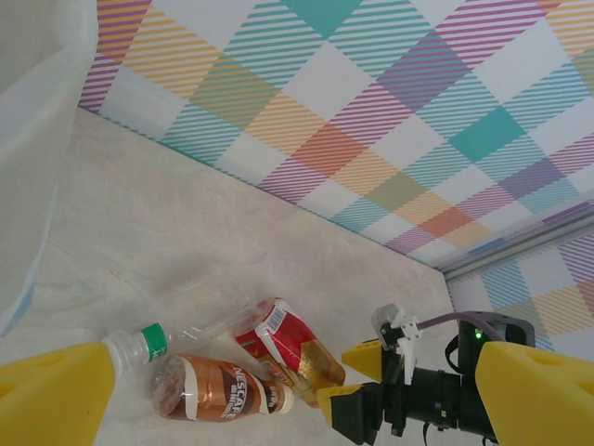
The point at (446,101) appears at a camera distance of 50.7 centimetres.
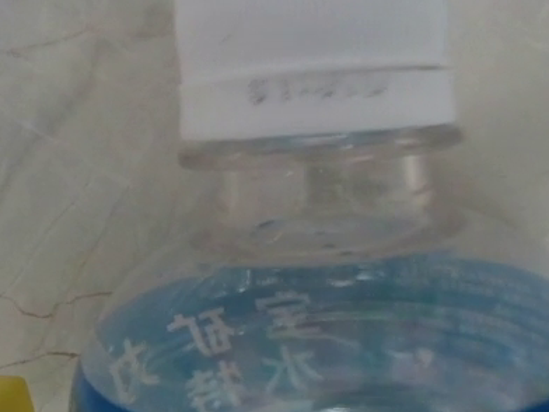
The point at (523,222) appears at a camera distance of 9.7 centimetres.
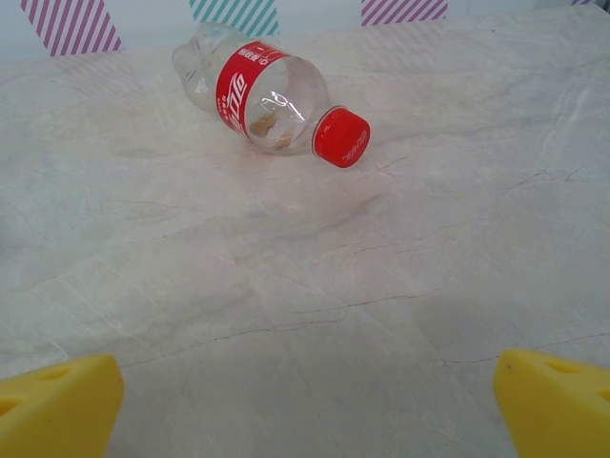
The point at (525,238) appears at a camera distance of 19.7 centimetres.
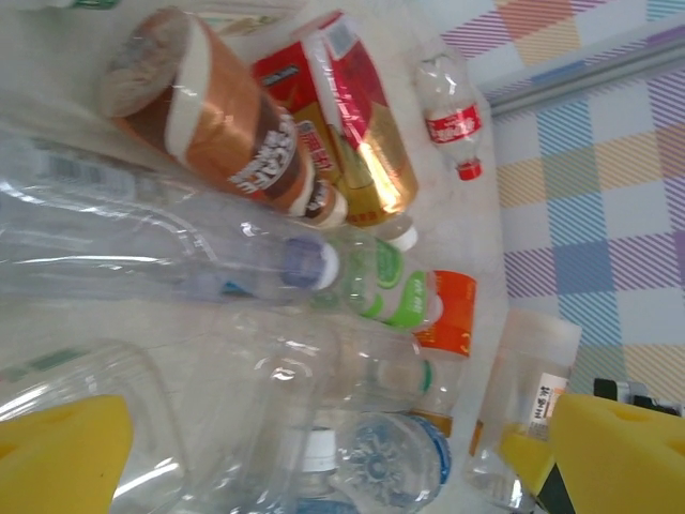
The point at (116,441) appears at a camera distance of 8.8 centimetres.
